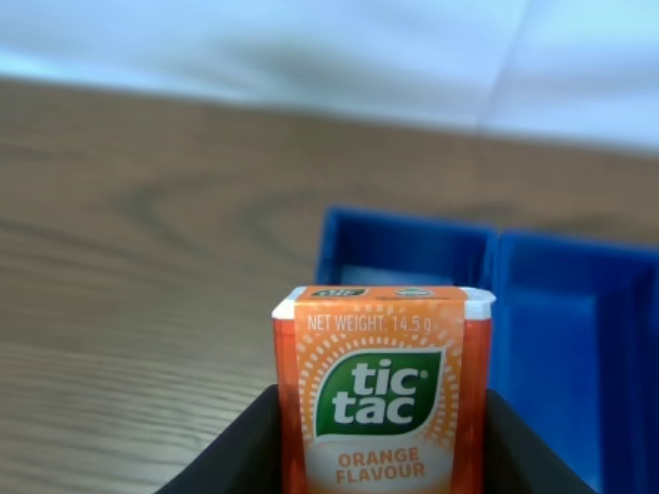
does the camera sit more than 18 centimetres from the surface at (371, 51)
Yes.

does the camera sit more than 60 centimetres from the surface at (587, 220)
No.

does the camera sit more than 10 centimetres from the surface at (603, 384)
Yes.

does the camera sit more than 56 centimetres from the surface at (610, 321)
No.

does the camera sit more than 70 centimetres from the surface at (572, 101)
No.

does the camera sit more than 25 centimetres from the surface at (297, 146)
Yes.

